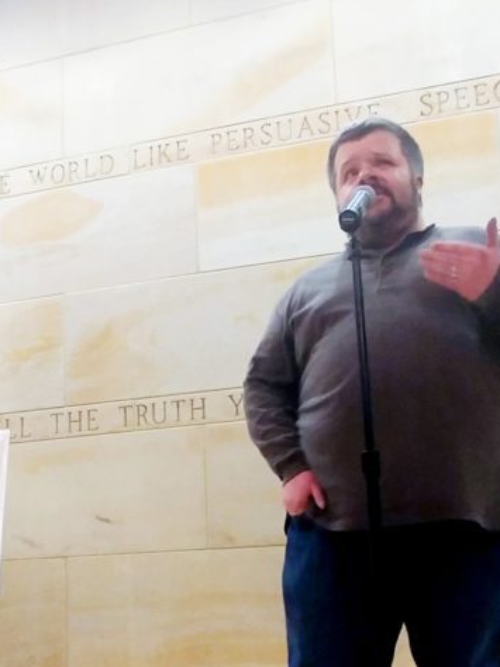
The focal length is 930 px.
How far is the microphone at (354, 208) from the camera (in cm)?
140.0
